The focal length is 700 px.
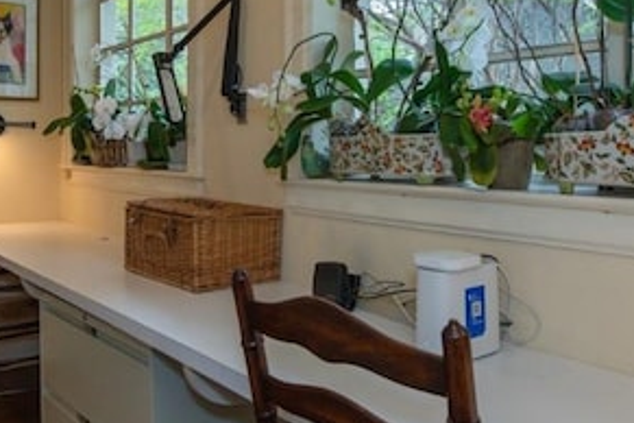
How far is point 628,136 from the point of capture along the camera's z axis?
139cm

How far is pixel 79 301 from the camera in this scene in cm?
201

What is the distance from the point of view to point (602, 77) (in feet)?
5.22

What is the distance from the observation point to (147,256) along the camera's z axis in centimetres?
226

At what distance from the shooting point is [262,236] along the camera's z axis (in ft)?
7.27

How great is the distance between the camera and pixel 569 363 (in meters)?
1.50

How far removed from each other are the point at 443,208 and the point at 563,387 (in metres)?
0.53

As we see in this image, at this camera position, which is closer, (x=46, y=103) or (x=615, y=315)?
(x=615, y=315)

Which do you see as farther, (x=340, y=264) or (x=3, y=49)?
(x=3, y=49)

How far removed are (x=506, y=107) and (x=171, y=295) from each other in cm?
104

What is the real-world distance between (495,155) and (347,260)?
23.9 inches

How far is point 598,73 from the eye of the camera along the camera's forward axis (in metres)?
1.61

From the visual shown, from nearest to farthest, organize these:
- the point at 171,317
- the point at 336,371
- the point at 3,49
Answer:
1. the point at 336,371
2. the point at 171,317
3. the point at 3,49

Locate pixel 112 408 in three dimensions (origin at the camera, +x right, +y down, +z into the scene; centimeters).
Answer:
(-57, 54, 196)

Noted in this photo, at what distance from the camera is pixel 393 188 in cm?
187

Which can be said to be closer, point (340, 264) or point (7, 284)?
point (340, 264)

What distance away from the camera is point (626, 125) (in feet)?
4.55

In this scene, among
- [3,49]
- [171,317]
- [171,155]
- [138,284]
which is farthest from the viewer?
[3,49]

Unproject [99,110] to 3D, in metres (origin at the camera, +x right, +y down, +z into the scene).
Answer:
(-0.95, -0.44, 2.97)

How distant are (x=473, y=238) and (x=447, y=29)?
494mm

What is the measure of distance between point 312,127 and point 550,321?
0.91 metres

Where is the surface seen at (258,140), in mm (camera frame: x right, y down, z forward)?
(-205, -245, 2384)

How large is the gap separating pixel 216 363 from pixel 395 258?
0.65 meters
